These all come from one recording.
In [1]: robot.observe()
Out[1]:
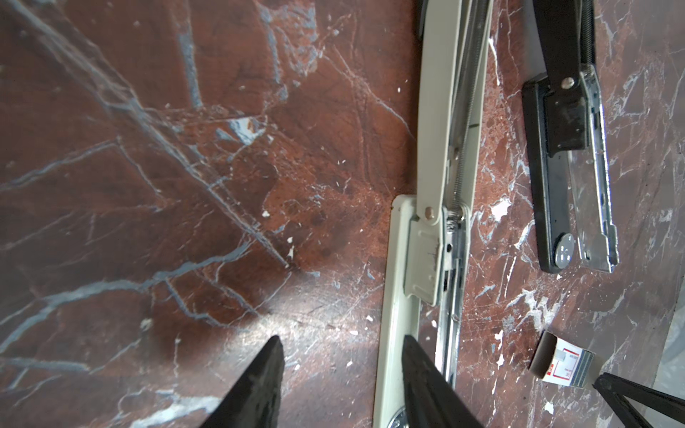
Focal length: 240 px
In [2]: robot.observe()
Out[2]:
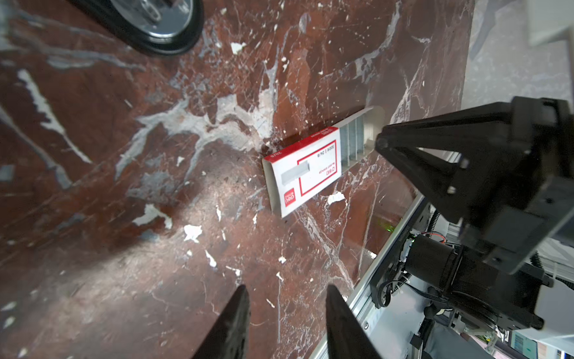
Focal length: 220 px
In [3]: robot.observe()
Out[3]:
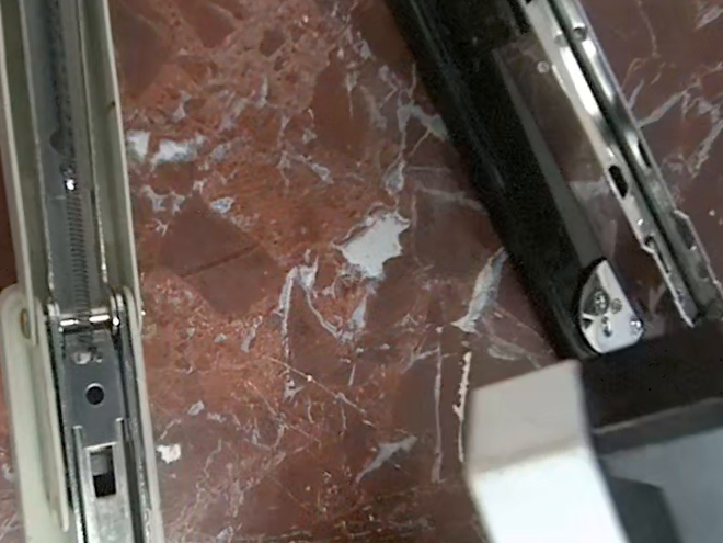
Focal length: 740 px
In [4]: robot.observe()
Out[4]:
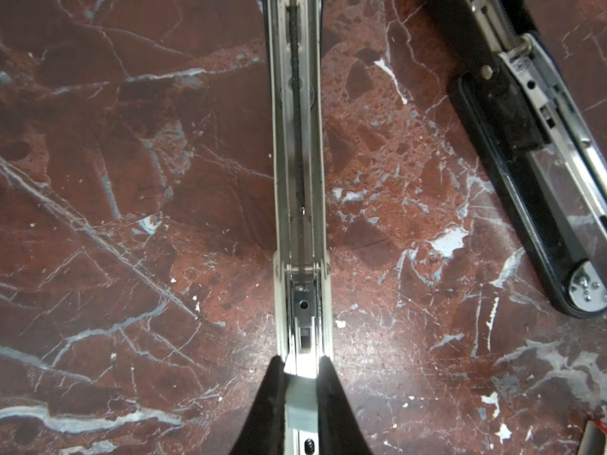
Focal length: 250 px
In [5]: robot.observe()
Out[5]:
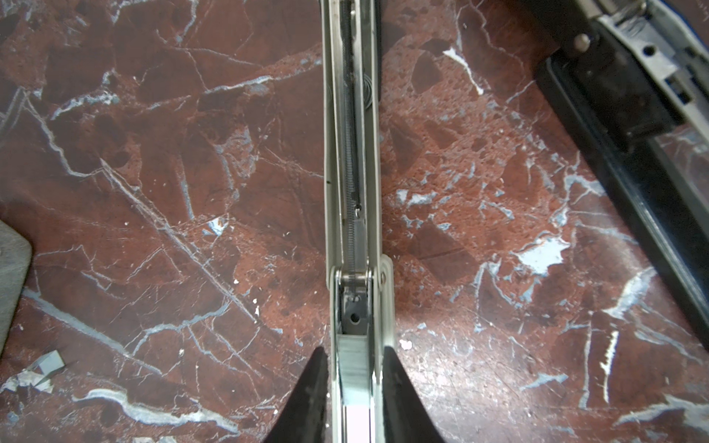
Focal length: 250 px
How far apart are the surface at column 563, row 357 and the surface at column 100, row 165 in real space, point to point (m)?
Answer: Roughly 0.283 m.
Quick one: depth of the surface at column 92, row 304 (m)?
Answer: Roughly 0.166 m.
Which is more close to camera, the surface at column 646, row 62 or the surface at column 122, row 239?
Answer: The surface at column 646, row 62.
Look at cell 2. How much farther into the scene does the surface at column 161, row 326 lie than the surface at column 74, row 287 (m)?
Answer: Roughly 0.031 m.
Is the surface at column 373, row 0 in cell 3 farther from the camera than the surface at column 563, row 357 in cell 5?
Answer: Yes.
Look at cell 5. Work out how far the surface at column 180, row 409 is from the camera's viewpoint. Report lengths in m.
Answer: Roughly 0.157 m.
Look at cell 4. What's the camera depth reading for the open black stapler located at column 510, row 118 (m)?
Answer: Roughly 0.123 m.
